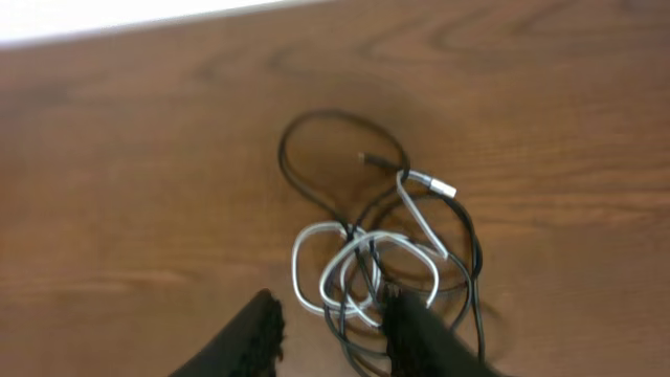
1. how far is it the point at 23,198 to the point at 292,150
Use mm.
Around 302 mm.
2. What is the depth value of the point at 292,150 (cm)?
Around 37.1 cm.
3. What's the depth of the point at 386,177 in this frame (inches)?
Around 13.9 in.
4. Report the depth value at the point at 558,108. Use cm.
Around 36.9 cm.
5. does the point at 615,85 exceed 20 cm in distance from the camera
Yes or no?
Yes.
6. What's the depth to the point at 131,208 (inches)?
Around 14.1 in.
